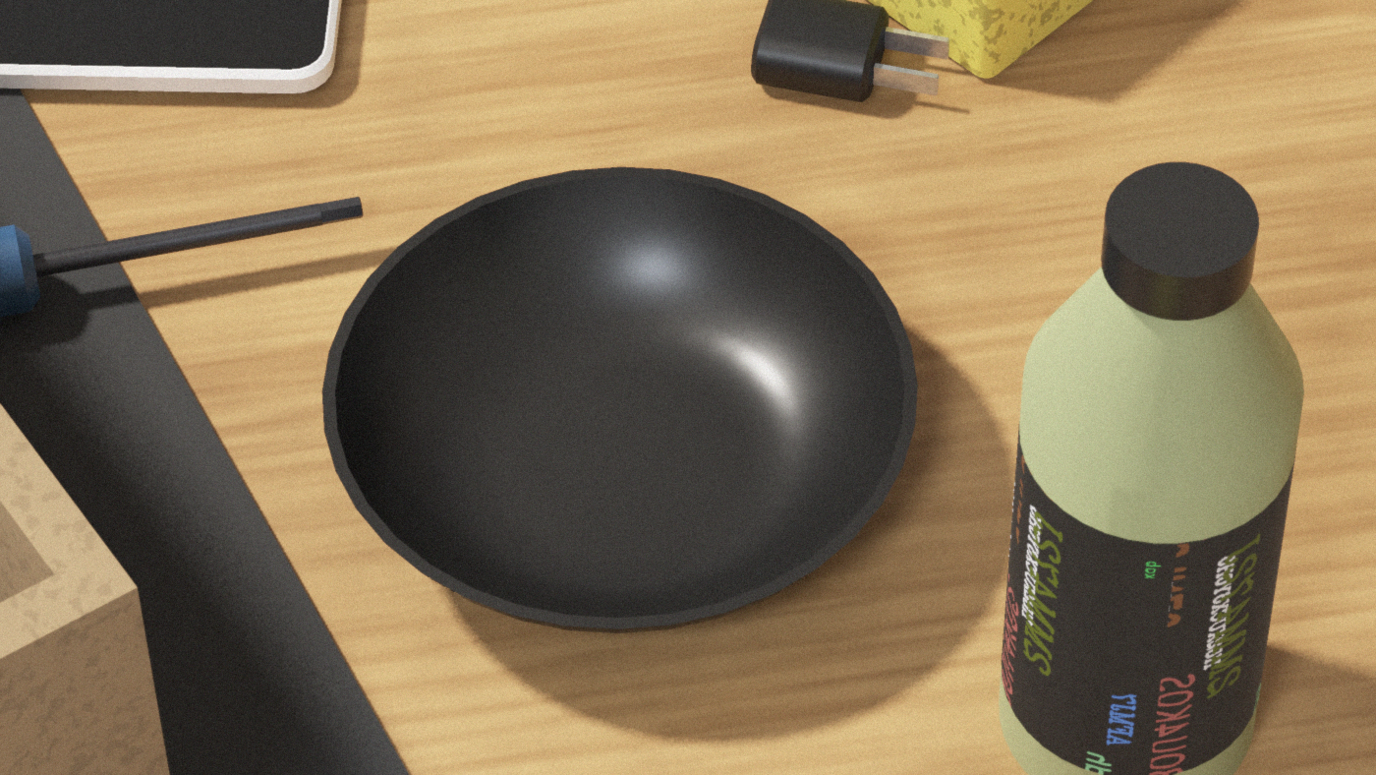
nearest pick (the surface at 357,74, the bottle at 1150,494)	bottle at 1150,494
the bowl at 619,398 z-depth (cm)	106.2
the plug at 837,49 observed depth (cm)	111.7
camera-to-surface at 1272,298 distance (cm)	108.5
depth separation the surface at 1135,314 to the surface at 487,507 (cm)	15.4
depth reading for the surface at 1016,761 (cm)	100.1
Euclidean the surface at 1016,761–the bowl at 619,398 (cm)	13.4
